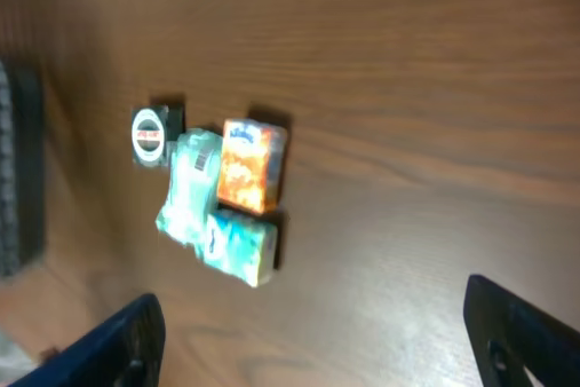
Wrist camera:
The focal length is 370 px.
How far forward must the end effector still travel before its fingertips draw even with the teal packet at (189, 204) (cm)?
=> 24.7cm.
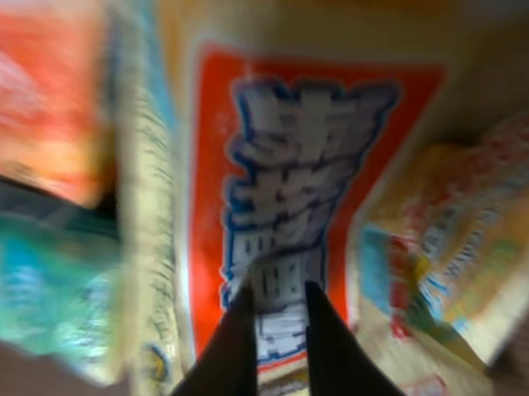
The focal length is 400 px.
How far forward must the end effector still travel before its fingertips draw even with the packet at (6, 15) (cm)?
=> 2.0cm.
